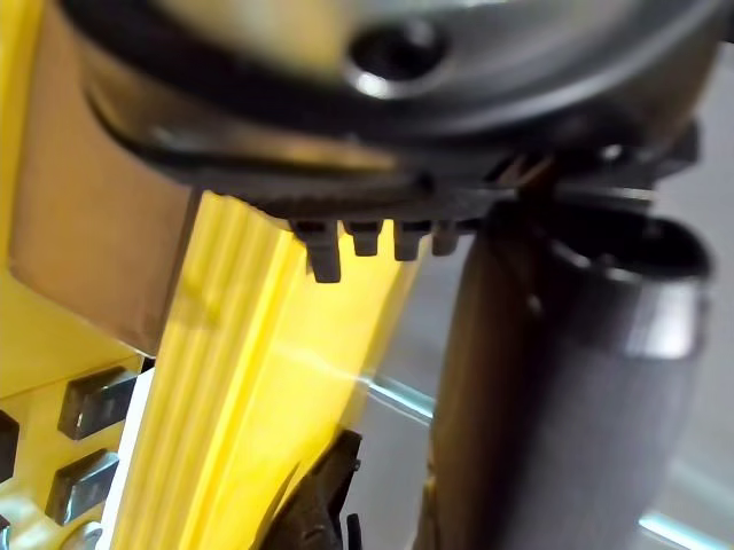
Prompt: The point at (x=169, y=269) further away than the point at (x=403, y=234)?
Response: Yes.

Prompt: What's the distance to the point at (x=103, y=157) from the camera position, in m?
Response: About 0.408 m.

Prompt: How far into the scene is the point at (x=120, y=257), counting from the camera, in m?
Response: About 0.438 m.

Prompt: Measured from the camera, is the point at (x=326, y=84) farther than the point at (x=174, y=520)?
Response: No.

